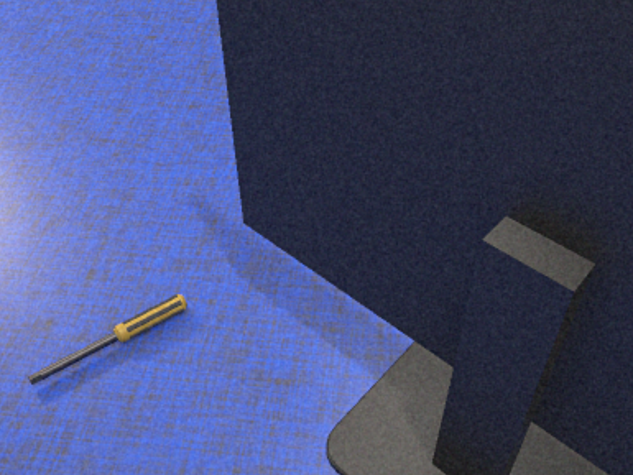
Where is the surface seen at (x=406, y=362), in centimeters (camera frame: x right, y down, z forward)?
(8.5, 11.6, 63.3)

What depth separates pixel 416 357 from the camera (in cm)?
63.7

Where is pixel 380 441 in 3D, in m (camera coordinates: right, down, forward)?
(0.055, 0.172, 0.581)

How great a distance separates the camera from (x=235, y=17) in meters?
0.455

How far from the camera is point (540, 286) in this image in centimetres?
36.0

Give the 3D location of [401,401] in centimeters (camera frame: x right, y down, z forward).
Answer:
(7.6, 14.5, 60.6)

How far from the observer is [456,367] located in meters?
0.461

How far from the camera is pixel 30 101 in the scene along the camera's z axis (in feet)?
3.102

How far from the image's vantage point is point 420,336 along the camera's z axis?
1.708 feet

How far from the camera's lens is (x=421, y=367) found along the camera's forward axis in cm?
63.0

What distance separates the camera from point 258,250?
2.446ft

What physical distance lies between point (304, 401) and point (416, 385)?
102mm

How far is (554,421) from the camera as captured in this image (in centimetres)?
46.3
